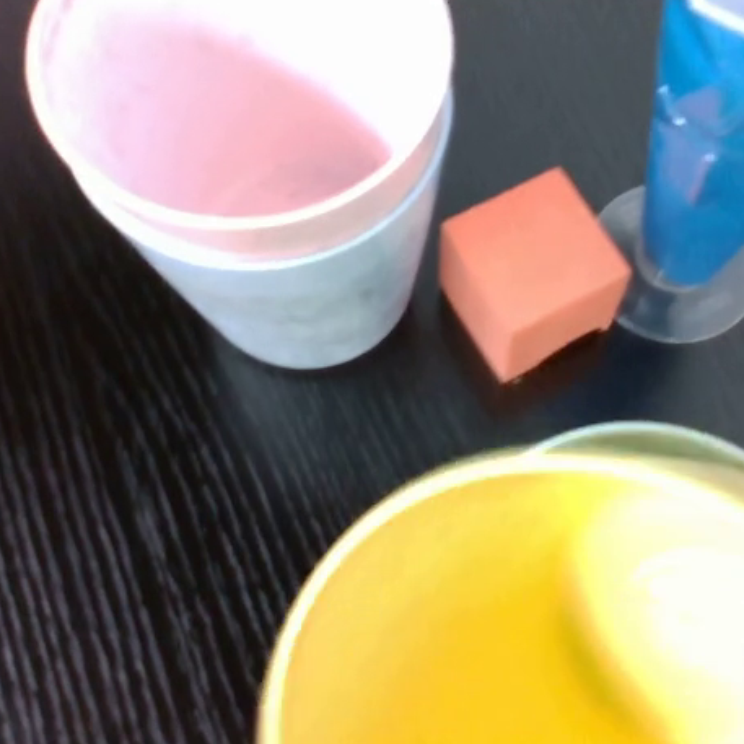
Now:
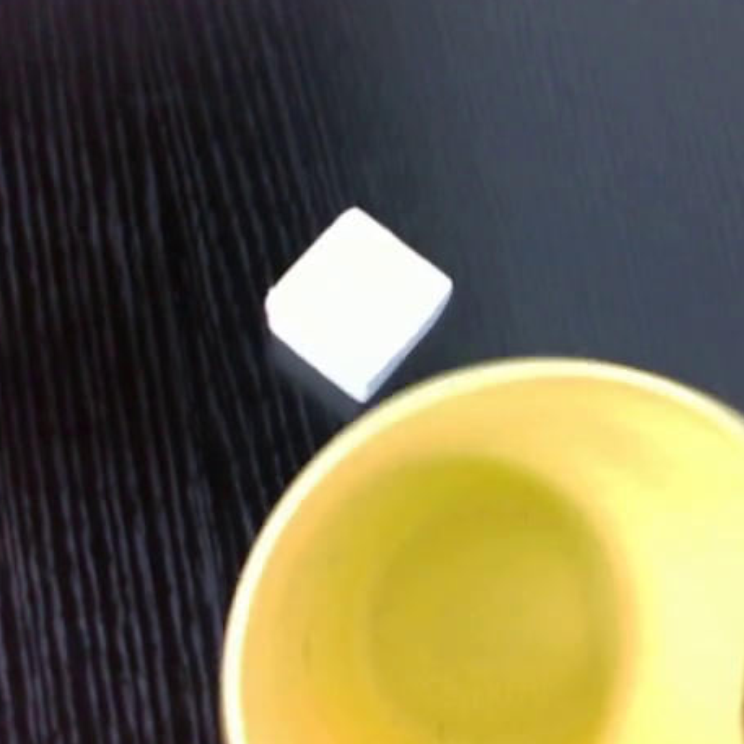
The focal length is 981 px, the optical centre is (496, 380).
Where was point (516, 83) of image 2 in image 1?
out of view
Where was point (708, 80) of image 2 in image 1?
out of view
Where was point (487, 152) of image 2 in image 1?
out of view
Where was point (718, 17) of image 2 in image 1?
out of view
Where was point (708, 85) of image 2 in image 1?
out of view
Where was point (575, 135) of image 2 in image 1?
out of view
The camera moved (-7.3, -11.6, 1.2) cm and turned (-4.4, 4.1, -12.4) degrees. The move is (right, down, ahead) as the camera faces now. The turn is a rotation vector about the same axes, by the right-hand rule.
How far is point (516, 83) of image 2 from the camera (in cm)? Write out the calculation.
In image 1: out of view, so can't triangulate
Estimated depth ≈ 33.4 cm
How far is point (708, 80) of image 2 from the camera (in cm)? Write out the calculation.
In image 1: out of view, so can't triangulate
Estimated depth ≈ 35.2 cm
